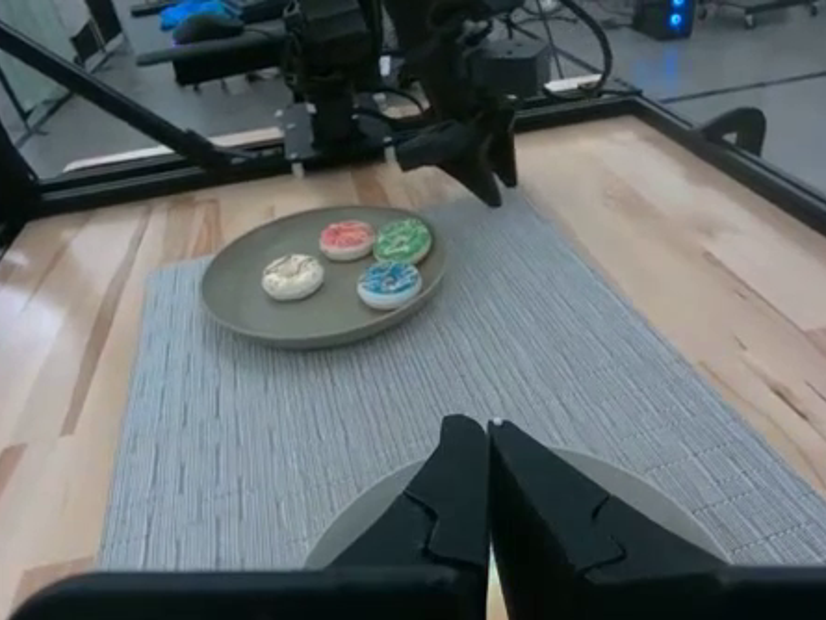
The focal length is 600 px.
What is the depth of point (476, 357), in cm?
40.9
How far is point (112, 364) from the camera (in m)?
0.441
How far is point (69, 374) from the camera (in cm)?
43.5
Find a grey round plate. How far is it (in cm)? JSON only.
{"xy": [323, 322], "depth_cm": 45.2}
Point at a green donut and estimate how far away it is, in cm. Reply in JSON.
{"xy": [401, 238], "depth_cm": 52.1}
